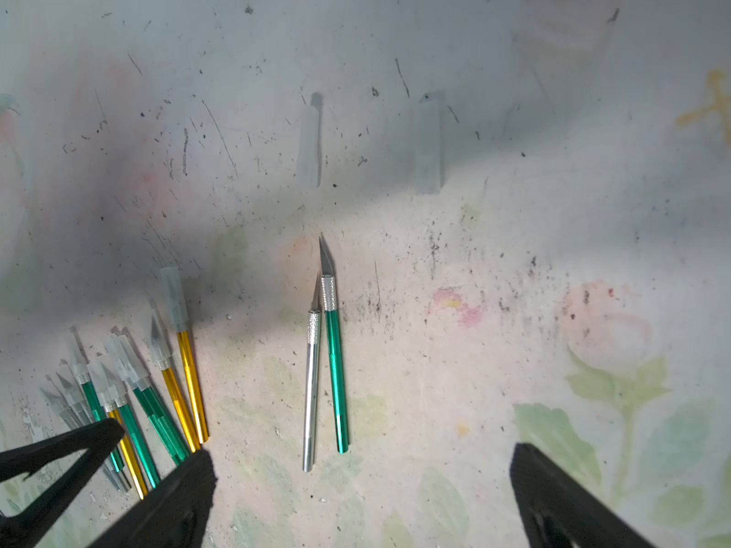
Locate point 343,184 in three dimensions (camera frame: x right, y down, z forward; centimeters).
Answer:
(-1.3, -4.9, 18.3)

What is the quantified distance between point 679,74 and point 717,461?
163mm

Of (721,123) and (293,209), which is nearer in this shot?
(721,123)

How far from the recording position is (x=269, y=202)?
0.202 metres

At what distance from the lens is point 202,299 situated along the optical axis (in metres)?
0.238

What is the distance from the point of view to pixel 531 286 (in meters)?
0.161

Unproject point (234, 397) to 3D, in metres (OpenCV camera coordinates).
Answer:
(-0.108, 0.095, 0.245)

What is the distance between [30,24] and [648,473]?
19.90 inches

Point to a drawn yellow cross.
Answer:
(722, 106)

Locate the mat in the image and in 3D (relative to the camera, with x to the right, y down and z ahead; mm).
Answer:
(578, 238), at (100, -15, 151)

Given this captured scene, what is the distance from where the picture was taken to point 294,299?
0.687ft

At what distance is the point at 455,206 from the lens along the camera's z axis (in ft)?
0.544

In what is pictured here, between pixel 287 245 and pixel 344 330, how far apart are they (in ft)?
0.211

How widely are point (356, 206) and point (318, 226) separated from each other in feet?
0.090

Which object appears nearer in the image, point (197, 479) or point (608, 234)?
point (197, 479)

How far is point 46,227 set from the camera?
28.5 centimetres

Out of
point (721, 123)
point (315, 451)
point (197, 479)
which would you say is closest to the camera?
point (197, 479)

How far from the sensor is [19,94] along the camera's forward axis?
263 mm

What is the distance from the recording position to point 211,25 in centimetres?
19.3
